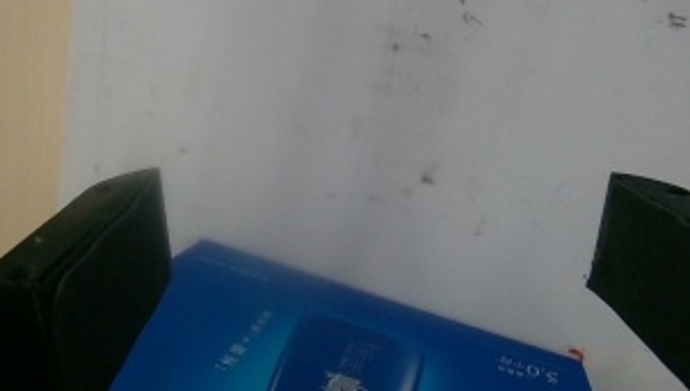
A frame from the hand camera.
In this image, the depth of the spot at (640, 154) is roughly 25.9 centimetres.
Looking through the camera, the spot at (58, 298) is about 6.2 centimetres away.
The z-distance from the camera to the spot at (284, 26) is 27.9 centimetres.
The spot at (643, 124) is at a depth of 25.4 centimetres.
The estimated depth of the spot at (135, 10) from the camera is 29.6 centimetres.
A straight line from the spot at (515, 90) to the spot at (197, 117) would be 18.7 centimetres long.
